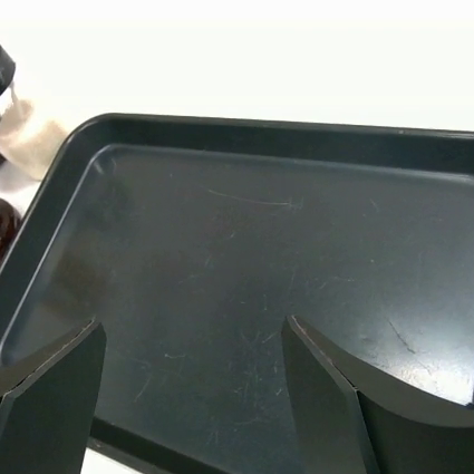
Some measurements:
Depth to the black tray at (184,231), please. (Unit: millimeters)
323
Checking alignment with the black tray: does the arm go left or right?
left
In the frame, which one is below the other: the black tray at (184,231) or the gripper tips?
the gripper tips
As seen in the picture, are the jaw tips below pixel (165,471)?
no
